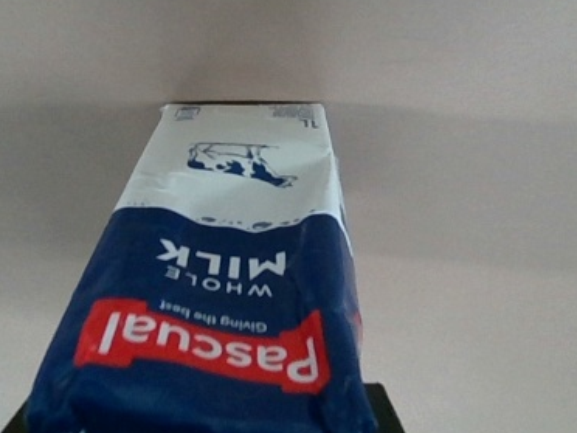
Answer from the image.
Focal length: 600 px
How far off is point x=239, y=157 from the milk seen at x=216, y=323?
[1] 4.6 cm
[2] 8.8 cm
[2]
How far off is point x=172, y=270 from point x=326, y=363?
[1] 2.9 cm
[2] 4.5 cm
[2]
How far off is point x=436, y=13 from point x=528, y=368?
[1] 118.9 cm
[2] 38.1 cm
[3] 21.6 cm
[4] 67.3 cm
[3]
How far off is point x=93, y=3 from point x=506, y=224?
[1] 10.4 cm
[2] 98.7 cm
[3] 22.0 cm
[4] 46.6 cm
[3]
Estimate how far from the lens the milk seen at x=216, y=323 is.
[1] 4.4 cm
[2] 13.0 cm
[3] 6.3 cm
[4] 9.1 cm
[2]
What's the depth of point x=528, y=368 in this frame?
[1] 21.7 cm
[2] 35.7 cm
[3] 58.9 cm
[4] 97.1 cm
[2]
